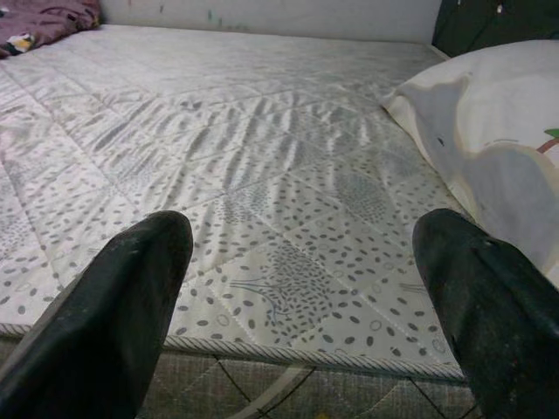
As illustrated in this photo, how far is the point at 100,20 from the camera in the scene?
1307mm

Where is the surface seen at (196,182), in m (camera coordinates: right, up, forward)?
(-0.108, 0.034, 0.457)

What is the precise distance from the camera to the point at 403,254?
0.368 m

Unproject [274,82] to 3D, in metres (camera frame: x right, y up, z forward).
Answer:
(-0.016, 0.296, 0.834)

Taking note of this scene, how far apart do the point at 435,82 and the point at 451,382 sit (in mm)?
453

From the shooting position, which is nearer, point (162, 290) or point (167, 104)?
point (162, 290)

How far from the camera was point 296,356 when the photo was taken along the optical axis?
26.6 centimetres

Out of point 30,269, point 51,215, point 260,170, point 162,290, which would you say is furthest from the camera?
point 260,170

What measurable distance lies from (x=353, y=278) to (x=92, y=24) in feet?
4.429

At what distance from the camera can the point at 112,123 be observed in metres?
0.599

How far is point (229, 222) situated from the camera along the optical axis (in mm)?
390

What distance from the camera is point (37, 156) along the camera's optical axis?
493 mm

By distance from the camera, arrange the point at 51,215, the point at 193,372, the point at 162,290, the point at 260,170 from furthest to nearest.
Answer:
the point at 260,170 > the point at 51,215 > the point at 193,372 > the point at 162,290

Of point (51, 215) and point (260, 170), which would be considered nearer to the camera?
point (51, 215)

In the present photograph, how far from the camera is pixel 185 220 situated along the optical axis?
101 millimetres

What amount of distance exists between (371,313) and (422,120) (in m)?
0.367

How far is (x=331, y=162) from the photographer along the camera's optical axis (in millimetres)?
523

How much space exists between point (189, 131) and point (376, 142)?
12.32 inches

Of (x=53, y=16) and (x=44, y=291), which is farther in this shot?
(x=53, y=16)

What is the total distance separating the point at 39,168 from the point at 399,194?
47.5cm

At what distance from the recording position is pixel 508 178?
1.098 feet

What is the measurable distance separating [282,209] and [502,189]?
0.735ft

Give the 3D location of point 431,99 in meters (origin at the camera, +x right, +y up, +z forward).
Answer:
(0.226, 0.165, 0.531)
